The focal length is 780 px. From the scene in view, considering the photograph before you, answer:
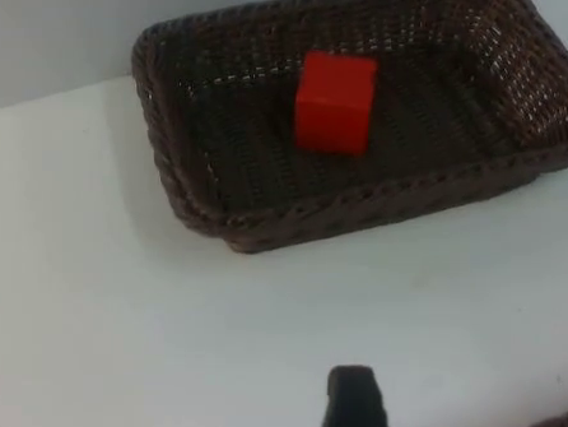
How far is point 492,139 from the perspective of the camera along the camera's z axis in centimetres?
57.3

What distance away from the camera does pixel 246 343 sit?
0.490 m

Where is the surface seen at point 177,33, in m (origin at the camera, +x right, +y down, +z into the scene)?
(-0.075, -0.128, 0.553)

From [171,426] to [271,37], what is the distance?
28.6cm

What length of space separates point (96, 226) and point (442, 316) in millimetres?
241

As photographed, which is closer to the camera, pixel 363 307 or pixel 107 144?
pixel 363 307

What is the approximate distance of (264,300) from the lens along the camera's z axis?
0.508 metres

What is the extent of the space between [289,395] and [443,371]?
0.096 metres

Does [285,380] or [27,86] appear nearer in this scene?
[285,380]

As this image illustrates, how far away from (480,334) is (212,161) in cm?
21.6

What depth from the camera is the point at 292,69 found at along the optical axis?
23.57 inches

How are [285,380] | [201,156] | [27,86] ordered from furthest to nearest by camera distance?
1. [27,86]
2. [201,156]
3. [285,380]

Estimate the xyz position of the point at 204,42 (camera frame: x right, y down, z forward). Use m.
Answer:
(-0.058, -0.124, 0.564)

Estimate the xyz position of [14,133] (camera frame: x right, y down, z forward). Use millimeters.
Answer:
(-203, -60, 587)

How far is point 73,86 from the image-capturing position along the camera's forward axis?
610 millimetres

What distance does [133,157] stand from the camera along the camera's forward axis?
22.68 inches

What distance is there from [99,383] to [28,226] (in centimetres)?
13.1

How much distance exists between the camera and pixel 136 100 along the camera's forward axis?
23.97 inches

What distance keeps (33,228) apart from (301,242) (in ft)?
0.605

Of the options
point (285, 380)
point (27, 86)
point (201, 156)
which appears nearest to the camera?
point (285, 380)

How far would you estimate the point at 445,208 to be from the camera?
1.791ft

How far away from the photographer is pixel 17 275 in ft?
1.689

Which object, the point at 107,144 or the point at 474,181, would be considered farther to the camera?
the point at 107,144
